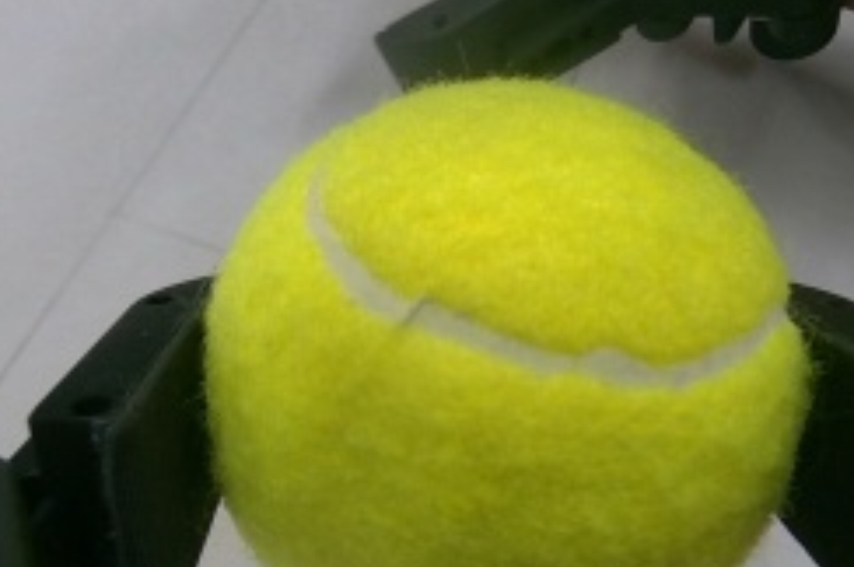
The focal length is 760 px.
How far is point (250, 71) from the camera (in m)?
0.209
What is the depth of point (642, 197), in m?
0.075
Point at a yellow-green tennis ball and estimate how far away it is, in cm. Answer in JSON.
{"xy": [505, 369], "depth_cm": 6.9}
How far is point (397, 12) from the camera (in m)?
0.231
